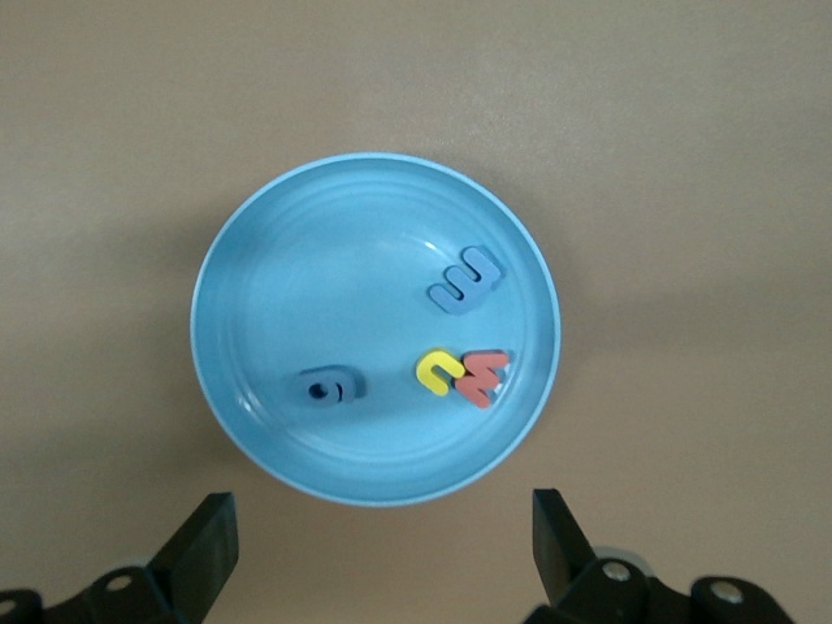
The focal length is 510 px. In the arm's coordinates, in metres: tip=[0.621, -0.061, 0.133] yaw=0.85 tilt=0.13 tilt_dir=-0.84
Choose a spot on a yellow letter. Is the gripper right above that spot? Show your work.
Yellow letter: pixel (428, 368)
Where the gripper would land: (401, 362)
Error right in the image ≈ 0.016 m
Error up in the image ≈ -0.002 m
Image right, in the arm's axes = (cos(yaw), sin(yaw)) = (cos(0.85), sin(0.85)) = (0.660, 0.751)
Image up, in the arm's axes = (-sin(yaw), cos(yaw)) = (-0.751, 0.660)
Move = error right · image right + error up · image up = 0.016 · (0.660, 0.751) + (-0.002) · (-0.751, 0.660) = (0.012, 0.011) m
New position = tip + move = (0.621, -0.061) + (0.012, 0.011) = (0.633, -0.050) m
Length of the move = √(0.012² + 0.011²) = 0.016 m
Lined up (within 0.02 m)? 0.016 < 0.02, so yes
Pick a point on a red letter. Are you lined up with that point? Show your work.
Red letter: pixel (481, 377)
Where the gripper would land: (401, 362)
Error right in the image ≈ 0.046 m
Error up in the image ≈ -0.007 m
Image right, in the arm's axes = (cos(yaw), sin(yaw)) = (cos(0.85), sin(0.85)) = (0.660, 0.751)
Image up, in the arm's axes = (-sin(yaw), cos(yaw)) = (-0.751, 0.660)
Move = error right · image right + error up · image up = 0.046 · (0.660, 0.751) + (-0.007) · (-0.751, 0.660) = (0.036, 0.030) m
New position = tip + move = (0.621, -0.061) + (0.036, 0.030) = (0.657, -0.031) m
Length of the move = √(0.036² + 0.030²) = 0.047 m
Lined up (within 0.02 m)? 0.047 ≥ 0.02, so no
